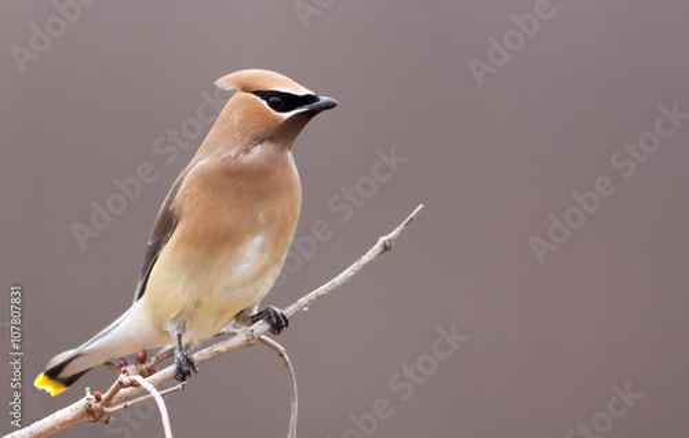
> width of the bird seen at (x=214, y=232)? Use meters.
around 0.050 meters
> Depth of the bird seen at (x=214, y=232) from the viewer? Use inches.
around 16.6 inches
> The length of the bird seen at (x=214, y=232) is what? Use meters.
around 0.145 meters
